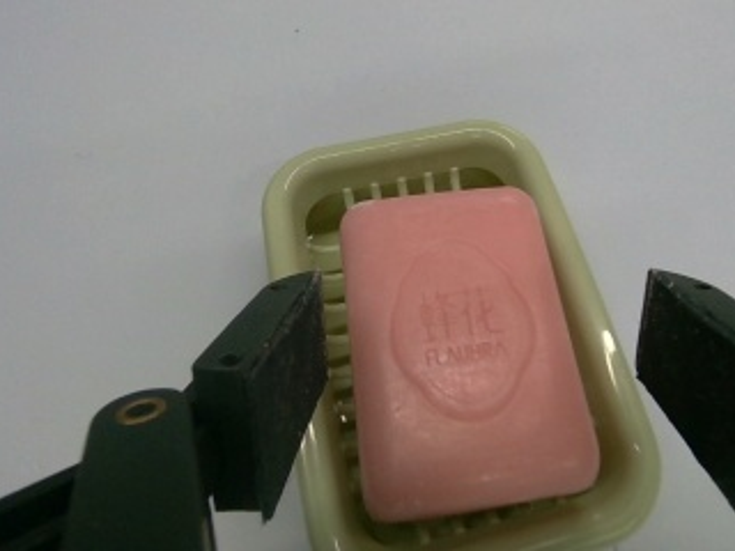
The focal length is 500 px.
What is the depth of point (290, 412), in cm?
8.0
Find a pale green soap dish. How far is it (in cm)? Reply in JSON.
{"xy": [614, 345], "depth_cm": 13.0}
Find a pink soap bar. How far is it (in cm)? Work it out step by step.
Location: (465, 345)
Opposite edges: (445, 191), (485, 507)
Size in pixels = √((485 - 445)² + (507 - 191)²) = 319 px
Physical size ≈ 7.6 cm
Distance = focal length · physical size / size in pixels = 500 · 7.6 / 319 = 11.9 cm
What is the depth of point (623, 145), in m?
0.193
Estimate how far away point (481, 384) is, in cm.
11.1
